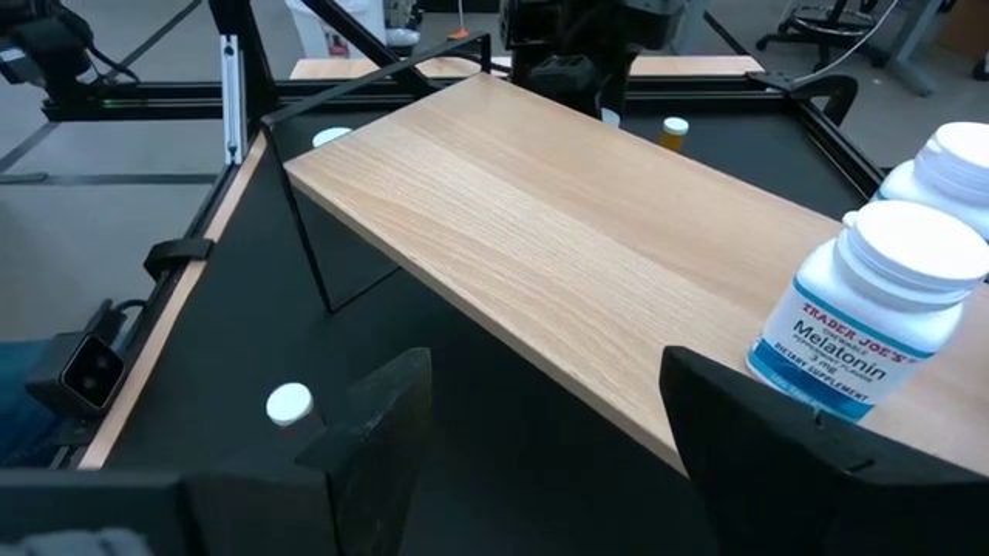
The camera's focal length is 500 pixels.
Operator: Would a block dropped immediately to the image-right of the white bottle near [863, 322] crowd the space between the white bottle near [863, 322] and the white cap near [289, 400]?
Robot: no
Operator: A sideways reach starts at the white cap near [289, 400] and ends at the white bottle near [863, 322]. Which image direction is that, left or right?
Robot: right
